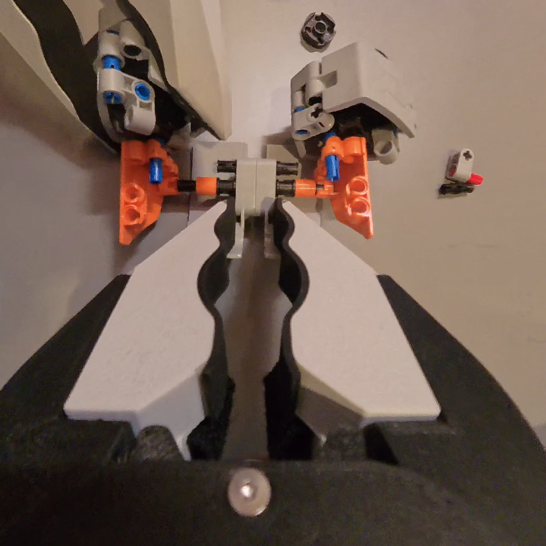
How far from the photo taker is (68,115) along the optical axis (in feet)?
0.47

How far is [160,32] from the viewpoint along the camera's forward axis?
9.2 cm

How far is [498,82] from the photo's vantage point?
0.19m

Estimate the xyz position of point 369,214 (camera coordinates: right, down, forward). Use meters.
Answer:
(0.033, -0.022, 0.131)

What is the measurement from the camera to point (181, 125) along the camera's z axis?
129 millimetres

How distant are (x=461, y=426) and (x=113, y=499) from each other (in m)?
0.06

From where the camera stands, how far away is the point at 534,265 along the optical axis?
0.19m

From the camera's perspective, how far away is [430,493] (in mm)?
54

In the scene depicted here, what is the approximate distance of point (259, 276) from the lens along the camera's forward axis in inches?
6.34

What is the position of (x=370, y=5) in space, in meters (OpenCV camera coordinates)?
(0.049, -0.138, 0.178)

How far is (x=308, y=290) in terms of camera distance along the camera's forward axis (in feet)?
0.30

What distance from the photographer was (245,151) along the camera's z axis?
0.16 m

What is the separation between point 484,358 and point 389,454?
146 mm

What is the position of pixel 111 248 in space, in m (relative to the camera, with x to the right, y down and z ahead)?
(-0.067, -0.011, 0.147)
